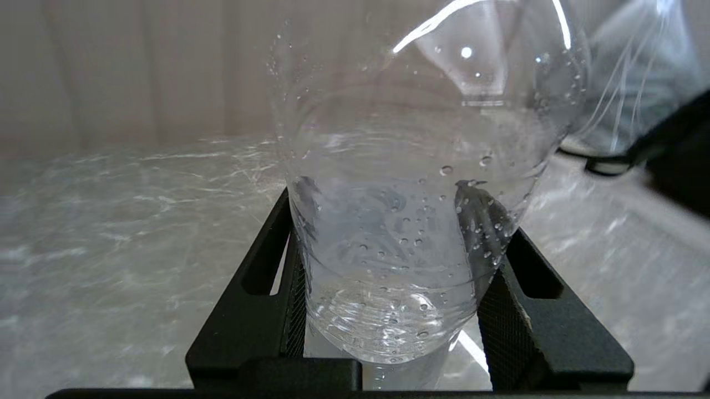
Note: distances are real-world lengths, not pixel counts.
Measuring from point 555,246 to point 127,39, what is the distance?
0.497 metres

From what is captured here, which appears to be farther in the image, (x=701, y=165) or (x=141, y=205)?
(x=701, y=165)

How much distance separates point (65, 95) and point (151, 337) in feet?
0.849

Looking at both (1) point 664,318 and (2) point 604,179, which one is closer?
(1) point 664,318

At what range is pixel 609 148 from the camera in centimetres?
67.1

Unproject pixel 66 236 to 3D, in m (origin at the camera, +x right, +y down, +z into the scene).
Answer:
(-0.223, 0.028, 0.278)

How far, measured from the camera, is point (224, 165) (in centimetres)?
40.3

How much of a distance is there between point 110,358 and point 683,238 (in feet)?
2.164

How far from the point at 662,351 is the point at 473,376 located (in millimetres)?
196

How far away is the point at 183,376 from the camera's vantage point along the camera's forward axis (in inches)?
8.48

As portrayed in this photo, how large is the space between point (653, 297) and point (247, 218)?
42.5 centimetres

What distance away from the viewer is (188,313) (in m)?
0.249

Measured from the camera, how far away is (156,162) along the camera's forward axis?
1.252 feet

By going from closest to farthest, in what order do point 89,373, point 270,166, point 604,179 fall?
point 89,373, point 270,166, point 604,179

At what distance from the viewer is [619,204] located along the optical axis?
0.533 m

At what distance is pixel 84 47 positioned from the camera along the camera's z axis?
12.89 inches

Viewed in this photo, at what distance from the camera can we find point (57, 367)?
204 millimetres

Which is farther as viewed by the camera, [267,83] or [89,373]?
[267,83]

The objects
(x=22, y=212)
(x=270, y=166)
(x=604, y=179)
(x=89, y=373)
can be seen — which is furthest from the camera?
(x=604, y=179)

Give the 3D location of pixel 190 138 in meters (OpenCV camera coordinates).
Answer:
(-0.195, -0.076, 0.431)

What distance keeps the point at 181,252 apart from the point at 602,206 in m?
0.549

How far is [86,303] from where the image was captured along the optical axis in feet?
0.783

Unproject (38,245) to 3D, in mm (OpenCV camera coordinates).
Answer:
(-234, 34, 266)
